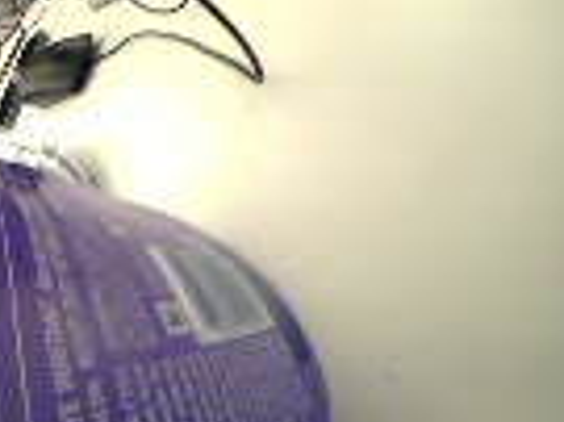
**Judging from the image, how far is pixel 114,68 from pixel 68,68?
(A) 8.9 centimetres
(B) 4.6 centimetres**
B

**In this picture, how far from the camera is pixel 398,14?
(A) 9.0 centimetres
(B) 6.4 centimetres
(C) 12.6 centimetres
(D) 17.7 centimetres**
C

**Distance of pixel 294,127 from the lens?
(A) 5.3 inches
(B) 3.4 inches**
A

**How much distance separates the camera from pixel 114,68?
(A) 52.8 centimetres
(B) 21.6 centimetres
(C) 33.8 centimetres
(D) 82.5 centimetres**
B

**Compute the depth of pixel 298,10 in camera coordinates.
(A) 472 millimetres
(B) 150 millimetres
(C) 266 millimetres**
B

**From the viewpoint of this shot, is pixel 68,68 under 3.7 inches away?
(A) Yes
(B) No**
B

